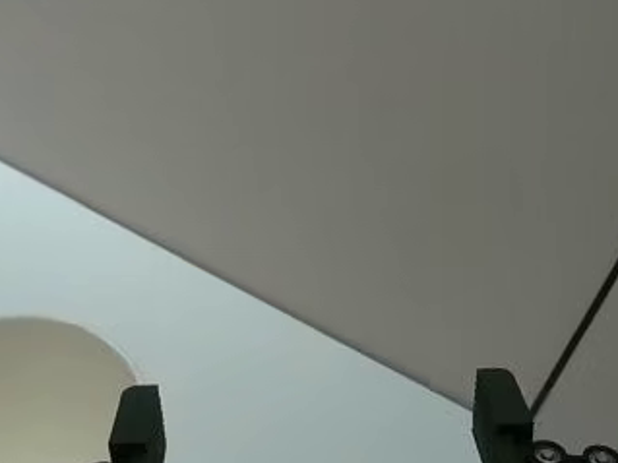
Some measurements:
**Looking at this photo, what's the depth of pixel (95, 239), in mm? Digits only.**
473

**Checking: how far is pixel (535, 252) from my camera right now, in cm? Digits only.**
36.5

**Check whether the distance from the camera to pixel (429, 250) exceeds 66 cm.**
No

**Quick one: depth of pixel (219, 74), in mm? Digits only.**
399

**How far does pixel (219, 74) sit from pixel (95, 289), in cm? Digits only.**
14.7

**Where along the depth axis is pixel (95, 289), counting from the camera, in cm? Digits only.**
44.6

